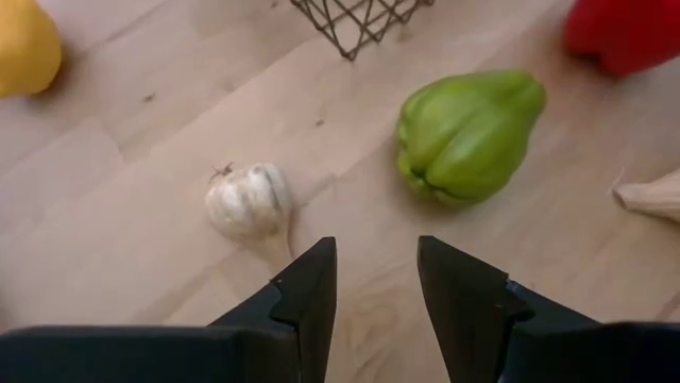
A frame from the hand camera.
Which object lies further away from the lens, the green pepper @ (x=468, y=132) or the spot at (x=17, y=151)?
The farther one is the spot at (x=17, y=151).
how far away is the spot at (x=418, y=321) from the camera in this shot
200 mm.
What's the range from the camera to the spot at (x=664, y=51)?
That's 198 mm.
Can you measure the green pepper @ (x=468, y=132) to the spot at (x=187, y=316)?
Roughly 184 mm in a straight line.
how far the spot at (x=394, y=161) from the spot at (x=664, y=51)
~167 mm
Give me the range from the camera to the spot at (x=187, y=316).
198 mm, roughly.
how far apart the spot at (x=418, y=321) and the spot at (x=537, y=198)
Roughly 110 mm.
